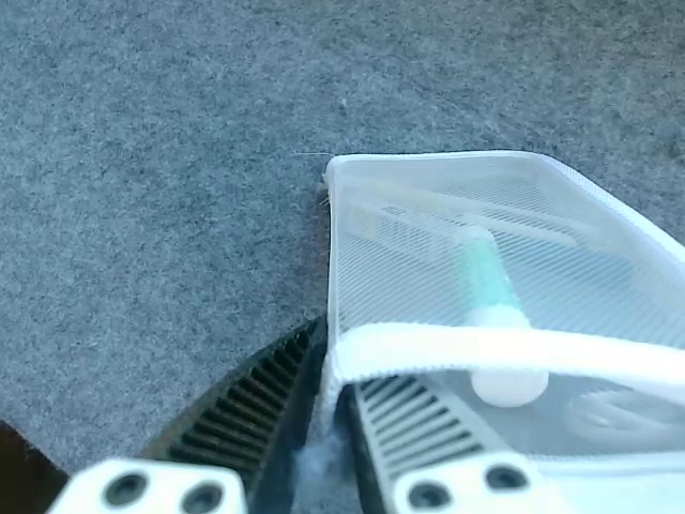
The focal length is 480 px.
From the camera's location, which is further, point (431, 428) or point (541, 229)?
point (541, 229)

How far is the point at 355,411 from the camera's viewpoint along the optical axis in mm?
96

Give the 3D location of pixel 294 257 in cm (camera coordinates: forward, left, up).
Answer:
(28.6, 2.9, 0.0)

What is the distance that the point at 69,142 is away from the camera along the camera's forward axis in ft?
1.045

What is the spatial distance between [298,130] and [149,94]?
0.103 metres

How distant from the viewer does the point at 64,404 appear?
0.927ft

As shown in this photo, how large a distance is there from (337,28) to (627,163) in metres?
0.192

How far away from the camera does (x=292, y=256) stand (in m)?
0.287

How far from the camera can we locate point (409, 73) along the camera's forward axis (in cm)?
30.3

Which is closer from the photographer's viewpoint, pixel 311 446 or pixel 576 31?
pixel 311 446

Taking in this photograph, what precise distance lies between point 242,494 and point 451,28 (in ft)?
0.988

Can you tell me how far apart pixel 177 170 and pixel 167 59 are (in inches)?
3.06

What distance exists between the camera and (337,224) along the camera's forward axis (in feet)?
0.856

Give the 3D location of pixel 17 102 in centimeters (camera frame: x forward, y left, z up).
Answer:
(33.0, 22.2, 10.5)

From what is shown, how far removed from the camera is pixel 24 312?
0.975ft

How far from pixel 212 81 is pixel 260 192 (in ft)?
0.273

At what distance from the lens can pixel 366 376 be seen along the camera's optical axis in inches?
3.92

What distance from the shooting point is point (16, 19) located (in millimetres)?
344

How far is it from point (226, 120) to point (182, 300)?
11.7 centimetres

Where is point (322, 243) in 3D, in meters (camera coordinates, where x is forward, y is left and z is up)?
(0.286, 0.013, 0.008)

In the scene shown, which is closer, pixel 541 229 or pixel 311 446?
pixel 311 446
